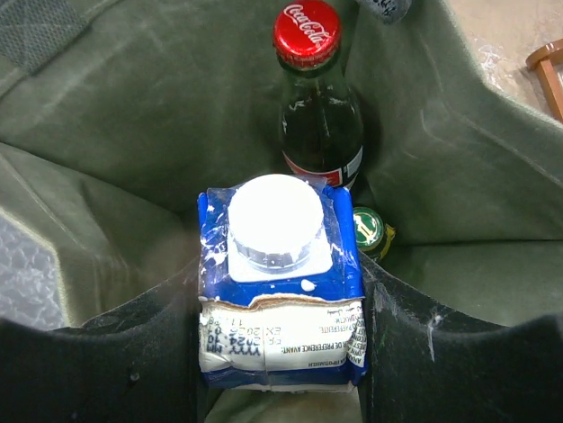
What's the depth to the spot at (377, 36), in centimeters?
Close to 18.8cm.
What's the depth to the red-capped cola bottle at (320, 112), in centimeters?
Close to 20.6cm.
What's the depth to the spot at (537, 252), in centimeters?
Close to 18.2cm.
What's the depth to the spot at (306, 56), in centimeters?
Close to 13.7cm.
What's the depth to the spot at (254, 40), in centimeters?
Close to 22.5cm.
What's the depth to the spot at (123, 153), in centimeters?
Close to 26.4cm.
